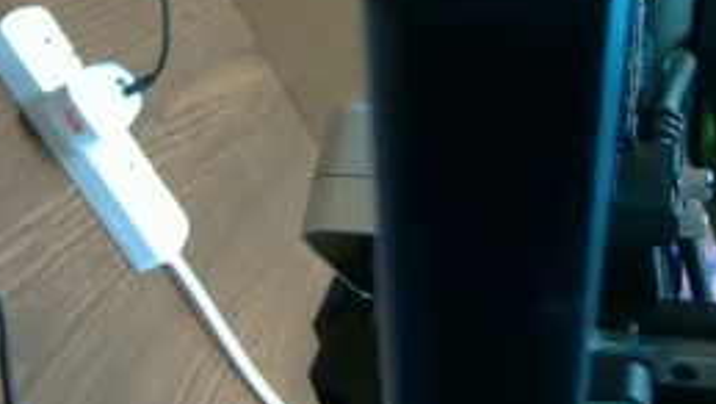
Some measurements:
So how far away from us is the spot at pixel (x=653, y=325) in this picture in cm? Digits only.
19.2
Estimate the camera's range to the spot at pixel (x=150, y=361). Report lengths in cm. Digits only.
68.1
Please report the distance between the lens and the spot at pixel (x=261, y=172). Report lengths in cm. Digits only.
93.3
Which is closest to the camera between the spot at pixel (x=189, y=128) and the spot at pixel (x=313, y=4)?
spot at pixel (x=189, y=128)
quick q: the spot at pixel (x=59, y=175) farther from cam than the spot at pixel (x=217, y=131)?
No
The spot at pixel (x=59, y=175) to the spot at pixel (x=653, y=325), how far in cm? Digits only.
55.1
